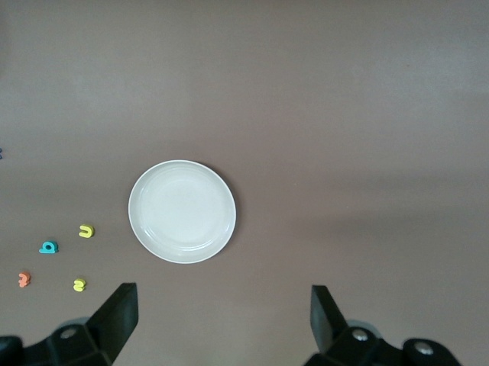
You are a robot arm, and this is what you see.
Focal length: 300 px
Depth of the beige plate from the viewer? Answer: 56.1 cm
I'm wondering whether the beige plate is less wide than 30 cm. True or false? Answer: True
